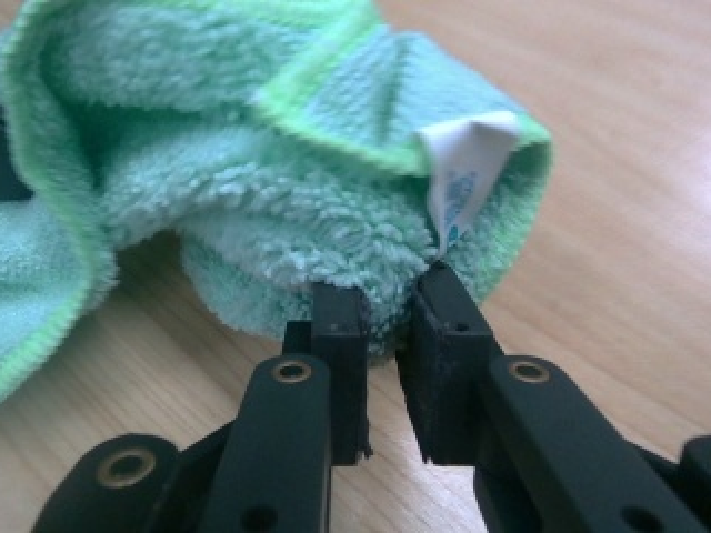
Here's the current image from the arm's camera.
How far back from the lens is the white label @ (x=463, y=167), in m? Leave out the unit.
0.096
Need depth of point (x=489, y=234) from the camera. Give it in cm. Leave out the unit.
12.0
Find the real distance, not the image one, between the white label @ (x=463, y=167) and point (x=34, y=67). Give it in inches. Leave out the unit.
3.2
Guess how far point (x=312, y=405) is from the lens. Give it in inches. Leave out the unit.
2.5
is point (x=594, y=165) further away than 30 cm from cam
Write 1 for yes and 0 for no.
0
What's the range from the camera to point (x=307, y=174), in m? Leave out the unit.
0.093
